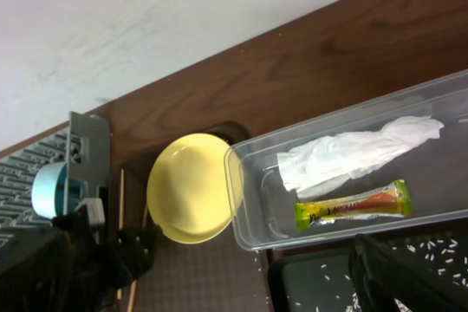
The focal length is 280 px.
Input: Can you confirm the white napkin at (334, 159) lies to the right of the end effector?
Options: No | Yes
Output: Yes
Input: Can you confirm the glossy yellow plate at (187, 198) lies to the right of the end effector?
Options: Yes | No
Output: No
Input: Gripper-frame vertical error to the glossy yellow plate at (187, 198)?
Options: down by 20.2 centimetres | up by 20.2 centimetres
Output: down by 20.2 centimetres
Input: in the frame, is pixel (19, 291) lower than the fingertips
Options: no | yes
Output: yes
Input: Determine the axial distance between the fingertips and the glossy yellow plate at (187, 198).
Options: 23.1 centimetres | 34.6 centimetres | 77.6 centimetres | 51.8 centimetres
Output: 34.6 centimetres
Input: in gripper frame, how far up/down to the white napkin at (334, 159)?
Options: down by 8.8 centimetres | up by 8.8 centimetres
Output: down by 8.8 centimetres
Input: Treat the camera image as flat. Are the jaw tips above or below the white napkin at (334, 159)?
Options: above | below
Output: below
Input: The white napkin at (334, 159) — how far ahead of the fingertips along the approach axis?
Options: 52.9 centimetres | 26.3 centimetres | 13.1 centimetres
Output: 26.3 centimetres
